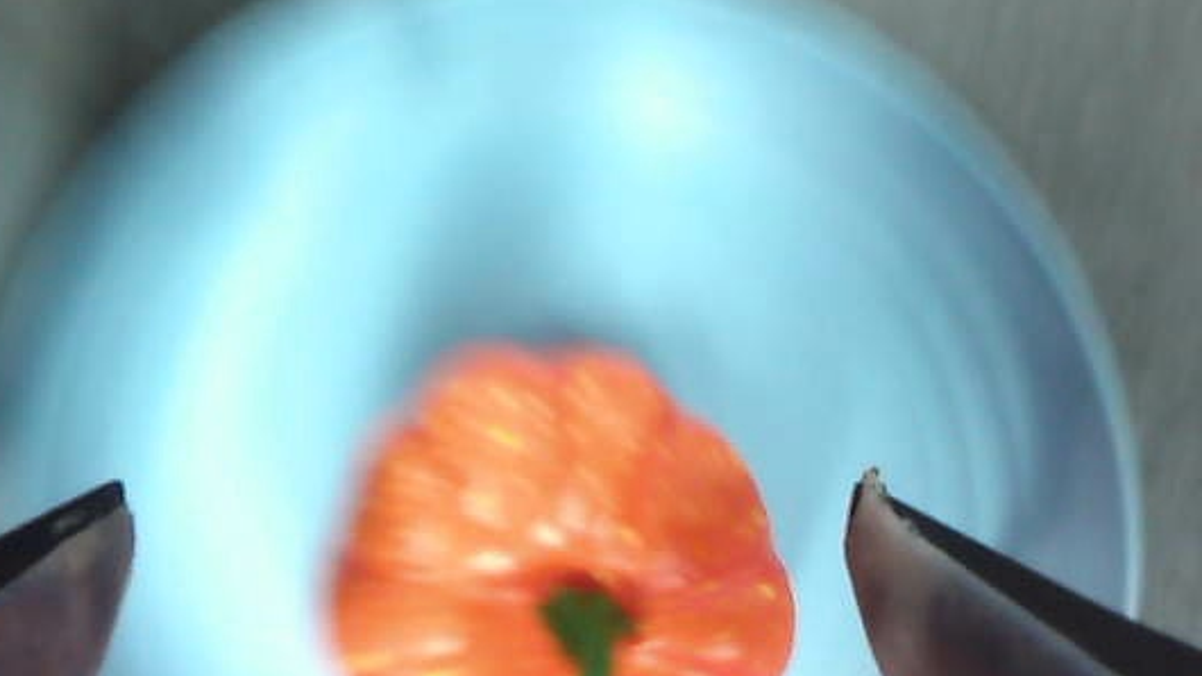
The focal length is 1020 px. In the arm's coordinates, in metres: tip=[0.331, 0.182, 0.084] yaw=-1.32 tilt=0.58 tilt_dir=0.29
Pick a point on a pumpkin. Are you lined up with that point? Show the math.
Pumpkin: pixel (547, 568)
Going straight down, the gripper lands at: (495, 512)
Error right in the picture ≈ 0.008 m
Error up in the picture ≈ -0.007 m
Picture right, in the arm's axes = (cos(yaw), sin(yaw)) = (cos(-1.32), sin(-1.32)) = (0.248, -0.969)
Picture up, in the arm's axes = (-sin(yaw), cos(yaw)) = (0.969, 0.248)
Move = error right × picture right + error up × picture up = 0.008 × (0.248, -0.969) + (-0.007) × (0.969, 0.248) = (-0.005, -0.009) m
Target = tip + move = (0.331, 0.182) + (-0.005, -0.009) = (0.326, 0.173) m
Length of the move = √((-0.005)² + (-0.009)²) = 0.010 m
Lined up (within 0.02 m)? 0.010 < 0.02, so yes
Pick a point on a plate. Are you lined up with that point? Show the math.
Plate: pixel (547, 159)
Going straight down, the gripper lands at: (495, 512)
Error right in the picture ≈ 0.010 m
Error up in the picture ≈ 0.074 m
Picture right, in the arm's axes = (cos(yaw), sin(yaw)) = (cos(-1.32), sin(-1.32)) = (0.248, -0.969)
Picture up, in the arm's axes = (-sin(yaw), cos(yaw)) = (0.969, 0.248)
Move = error right × picture right + error up × picture up = 0.010 × (0.248, -0.969) + 0.074 × (0.969, 0.248) = (0.074, 0.009) m
Target = tip + move = (0.331, 0.182) + (0.074, 0.009) = (0.405, 0.191) m
Length of the move = √(0.074² + 0.009²) = 0.075 m
Lined up (within 0.02 m)? 0.075 ≥ 0.02, so no
